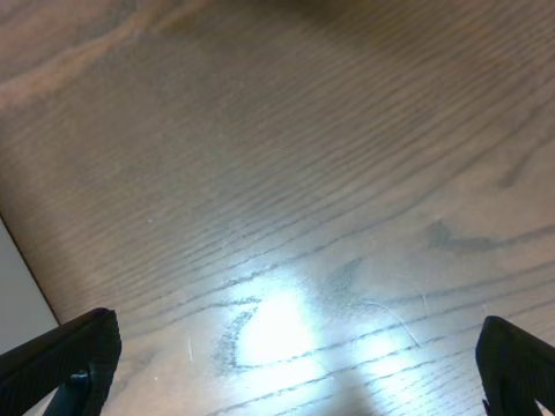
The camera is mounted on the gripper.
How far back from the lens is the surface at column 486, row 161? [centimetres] about 22.4 cm
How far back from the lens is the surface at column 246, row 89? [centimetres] about 22.6 cm
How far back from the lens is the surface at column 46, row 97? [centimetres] about 23.6 cm
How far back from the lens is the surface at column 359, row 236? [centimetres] about 24.1 cm
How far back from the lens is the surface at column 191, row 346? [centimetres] about 26.8 cm
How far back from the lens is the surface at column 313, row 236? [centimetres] about 24.3 cm
